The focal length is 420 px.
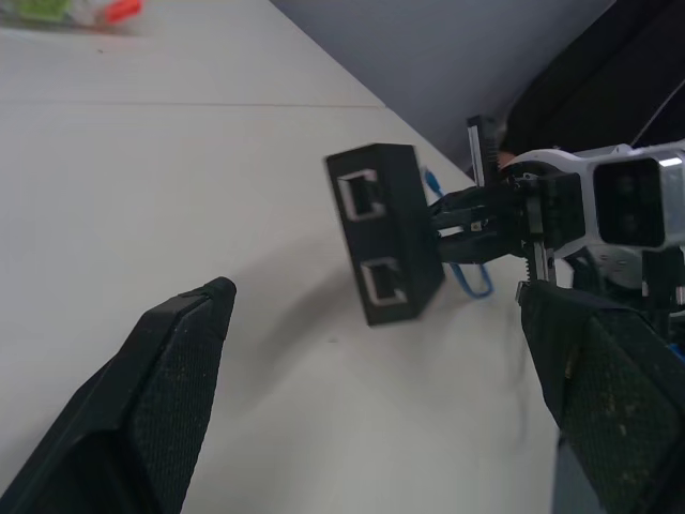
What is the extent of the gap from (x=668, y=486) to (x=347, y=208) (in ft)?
0.376

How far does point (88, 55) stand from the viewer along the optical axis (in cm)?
31.8

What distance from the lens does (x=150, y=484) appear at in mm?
61

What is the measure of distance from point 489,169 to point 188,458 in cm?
20.6

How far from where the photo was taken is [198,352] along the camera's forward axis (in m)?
0.080

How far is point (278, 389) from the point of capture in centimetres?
20.8

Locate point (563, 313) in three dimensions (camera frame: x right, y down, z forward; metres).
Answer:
(0.042, 0.010, 0.080)

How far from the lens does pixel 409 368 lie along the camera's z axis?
273mm

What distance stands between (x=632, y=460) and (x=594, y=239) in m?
0.158

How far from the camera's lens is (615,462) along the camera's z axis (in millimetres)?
66

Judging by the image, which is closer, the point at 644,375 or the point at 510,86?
the point at 644,375

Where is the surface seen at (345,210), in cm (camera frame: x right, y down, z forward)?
(0.1, -1.7, 15.2)

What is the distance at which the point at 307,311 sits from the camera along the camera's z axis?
10.13 inches

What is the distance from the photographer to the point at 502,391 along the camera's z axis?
0.315m

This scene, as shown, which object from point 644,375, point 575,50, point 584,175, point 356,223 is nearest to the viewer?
point 644,375

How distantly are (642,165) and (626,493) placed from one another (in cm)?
15.7

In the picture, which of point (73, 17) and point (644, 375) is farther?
point (73, 17)

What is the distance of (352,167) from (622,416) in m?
0.108

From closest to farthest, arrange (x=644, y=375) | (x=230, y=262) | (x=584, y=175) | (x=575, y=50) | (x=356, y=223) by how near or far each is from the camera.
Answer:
(x=644, y=375) → (x=356, y=223) → (x=584, y=175) → (x=230, y=262) → (x=575, y=50)

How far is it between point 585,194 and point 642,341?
0.500 feet

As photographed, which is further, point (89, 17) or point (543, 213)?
point (89, 17)

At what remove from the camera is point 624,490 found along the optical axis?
0.064m

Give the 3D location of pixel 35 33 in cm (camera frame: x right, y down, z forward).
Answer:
(-22.0, -16.2, 30.1)
